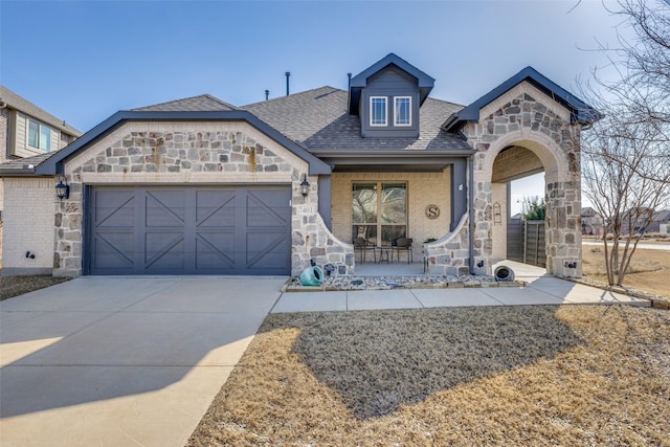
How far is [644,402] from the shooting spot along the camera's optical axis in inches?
103

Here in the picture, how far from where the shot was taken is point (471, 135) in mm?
8242

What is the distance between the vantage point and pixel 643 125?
4578mm

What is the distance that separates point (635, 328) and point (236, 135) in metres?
8.51

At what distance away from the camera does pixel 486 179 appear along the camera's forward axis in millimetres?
8172

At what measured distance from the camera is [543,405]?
2.54 meters

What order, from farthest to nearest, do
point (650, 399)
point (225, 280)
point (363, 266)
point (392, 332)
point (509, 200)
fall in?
1. point (509, 200)
2. point (363, 266)
3. point (225, 280)
4. point (392, 332)
5. point (650, 399)

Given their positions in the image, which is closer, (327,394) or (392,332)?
(327,394)

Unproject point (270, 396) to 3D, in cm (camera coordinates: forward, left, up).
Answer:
(268, 56, -149)

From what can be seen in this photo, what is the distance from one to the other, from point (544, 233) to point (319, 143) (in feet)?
24.5

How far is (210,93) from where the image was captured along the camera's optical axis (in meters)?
9.40

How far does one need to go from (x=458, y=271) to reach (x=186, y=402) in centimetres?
701

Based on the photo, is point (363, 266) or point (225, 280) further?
point (363, 266)

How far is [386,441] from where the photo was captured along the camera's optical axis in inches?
84.2

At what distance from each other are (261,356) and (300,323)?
1133 mm

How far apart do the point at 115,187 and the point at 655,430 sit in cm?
1029

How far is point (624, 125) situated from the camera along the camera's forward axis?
446 cm

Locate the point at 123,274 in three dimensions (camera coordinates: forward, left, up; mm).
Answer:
(8117, 5545, -1342)

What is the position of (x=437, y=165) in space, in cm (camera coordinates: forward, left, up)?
(926, -304, 172)

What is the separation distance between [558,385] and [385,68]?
847 centimetres

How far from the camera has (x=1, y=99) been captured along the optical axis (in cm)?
1361

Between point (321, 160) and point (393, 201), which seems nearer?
point (321, 160)

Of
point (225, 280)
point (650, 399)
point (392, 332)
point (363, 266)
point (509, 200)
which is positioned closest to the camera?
point (650, 399)
